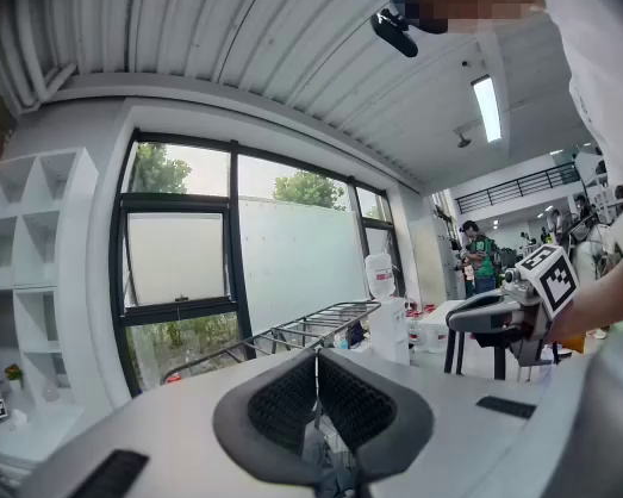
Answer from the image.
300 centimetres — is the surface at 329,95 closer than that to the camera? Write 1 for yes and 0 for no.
1
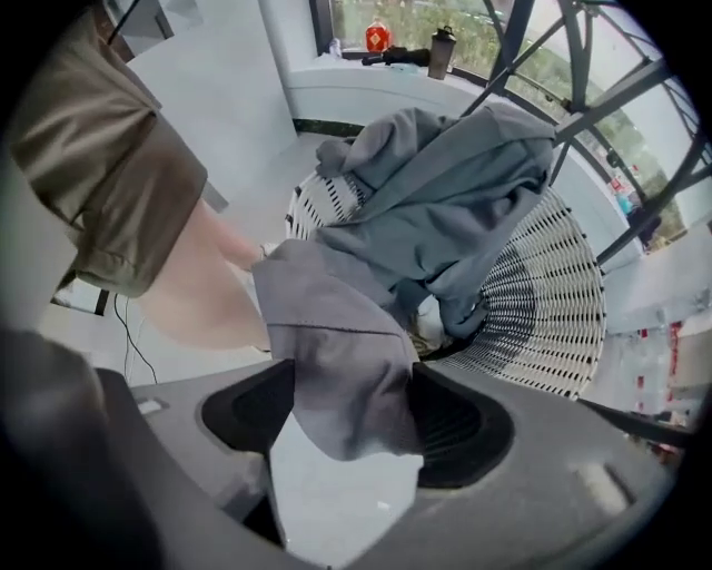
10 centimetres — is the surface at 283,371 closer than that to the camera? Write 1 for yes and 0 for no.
1
